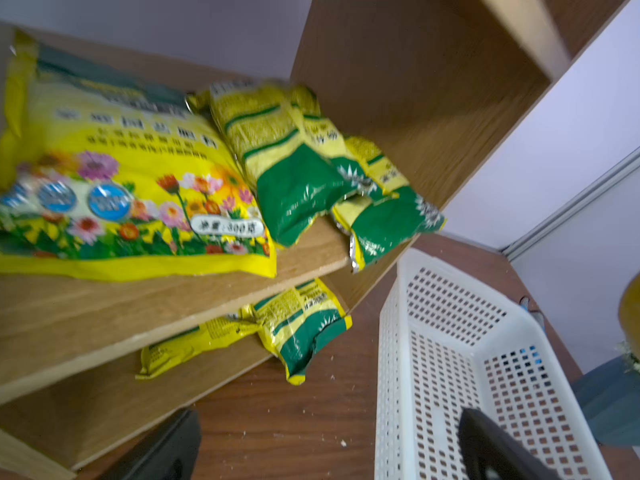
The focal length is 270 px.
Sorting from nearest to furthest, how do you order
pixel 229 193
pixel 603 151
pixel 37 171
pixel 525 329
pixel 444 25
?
pixel 37 171
pixel 229 193
pixel 444 25
pixel 525 329
pixel 603 151

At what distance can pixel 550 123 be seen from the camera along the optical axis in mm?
576

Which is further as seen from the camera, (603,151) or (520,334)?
(603,151)

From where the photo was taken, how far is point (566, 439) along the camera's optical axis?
0.949 feet

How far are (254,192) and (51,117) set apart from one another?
9.6 cm

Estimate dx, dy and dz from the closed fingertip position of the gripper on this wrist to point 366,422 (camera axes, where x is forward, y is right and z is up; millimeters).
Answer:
(214, 53, -147)

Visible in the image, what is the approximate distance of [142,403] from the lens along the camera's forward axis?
0.722 ft

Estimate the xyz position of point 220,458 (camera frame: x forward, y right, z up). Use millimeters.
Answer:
(233, -89, -183)

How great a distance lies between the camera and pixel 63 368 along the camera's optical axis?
9.5cm

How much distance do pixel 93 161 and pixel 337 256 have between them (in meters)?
0.144

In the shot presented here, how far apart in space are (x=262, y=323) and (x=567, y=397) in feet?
1.206

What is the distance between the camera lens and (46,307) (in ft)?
0.334

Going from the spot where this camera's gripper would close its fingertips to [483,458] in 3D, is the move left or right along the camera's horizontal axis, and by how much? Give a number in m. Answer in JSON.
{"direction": "right", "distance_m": 0.049}

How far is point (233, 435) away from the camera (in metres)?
0.247

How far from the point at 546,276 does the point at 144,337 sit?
982mm

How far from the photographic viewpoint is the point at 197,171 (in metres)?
0.150

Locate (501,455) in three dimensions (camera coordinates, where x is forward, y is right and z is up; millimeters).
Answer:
(70, 50, -55)

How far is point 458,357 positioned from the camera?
442 mm

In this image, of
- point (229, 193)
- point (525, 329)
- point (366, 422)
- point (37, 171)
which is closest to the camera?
point (37, 171)

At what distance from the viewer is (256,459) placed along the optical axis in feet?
0.796

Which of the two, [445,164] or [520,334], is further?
[520,334]

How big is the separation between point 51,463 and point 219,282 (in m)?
0.144

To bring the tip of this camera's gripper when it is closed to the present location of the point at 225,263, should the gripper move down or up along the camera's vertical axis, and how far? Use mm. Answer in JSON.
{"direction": "up", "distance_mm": 43}

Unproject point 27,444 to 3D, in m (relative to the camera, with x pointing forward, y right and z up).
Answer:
(0.128, -0.143, -0.093)

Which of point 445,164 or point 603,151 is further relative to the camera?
point 603,151

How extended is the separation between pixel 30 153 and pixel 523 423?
513mm

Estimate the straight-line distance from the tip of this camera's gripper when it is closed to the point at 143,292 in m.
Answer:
0.094
